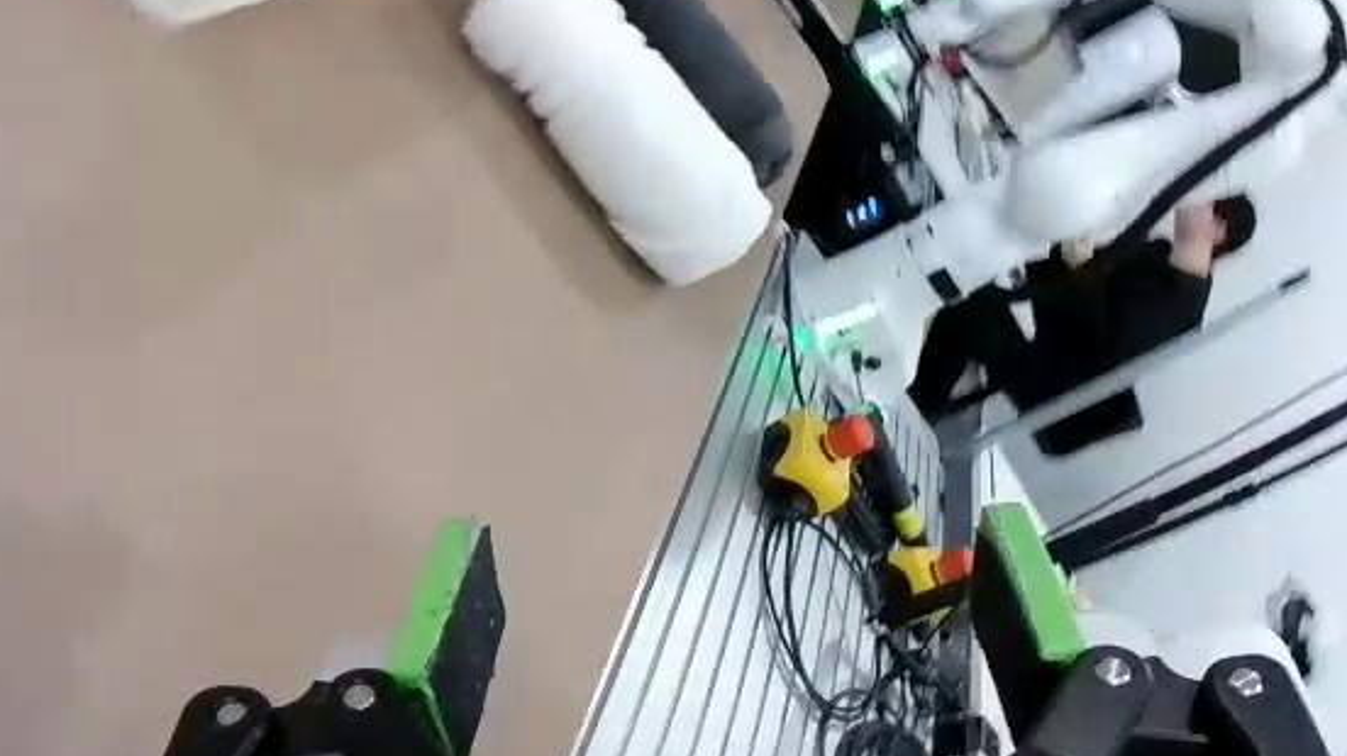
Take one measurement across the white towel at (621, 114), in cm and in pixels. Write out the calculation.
True size ≈ 7.7 cm
Endpoints: (567, 158), (672, 74)
Apparent size = √((672 − 567)² + (158 − 74)²) = 134 px
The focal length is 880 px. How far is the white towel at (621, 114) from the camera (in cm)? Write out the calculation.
Distance from the camera = focal length × true size ÷ apparent size = 880 × 7.7 ÷ 134 = 50.6 cm
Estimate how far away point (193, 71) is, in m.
0.309
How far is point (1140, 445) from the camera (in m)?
2.883
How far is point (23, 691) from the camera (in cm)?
16.2
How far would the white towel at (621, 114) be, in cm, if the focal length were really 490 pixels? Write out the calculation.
Distance from the camera = focal length × true size ÷ apparent size = 490 × 7.7 ÷ 134 = 28.2 cm
